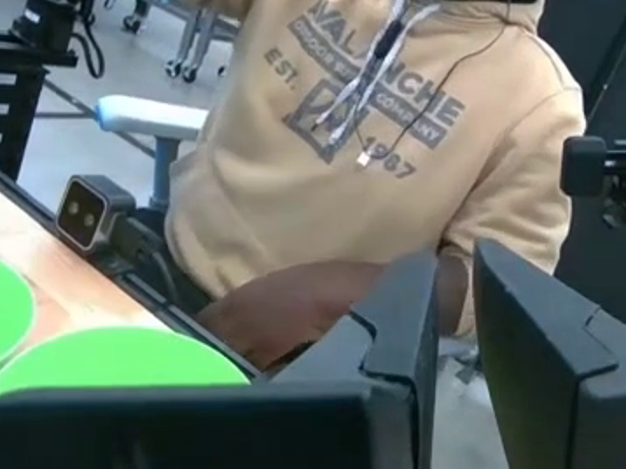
how far is the tan hoodie seen at [355, 102] away from the gripper tips
Use a full sentence.
Answer:
The separation between the fingertips and the tan hoodie seen at [355, 102] measures 418 millimetres.
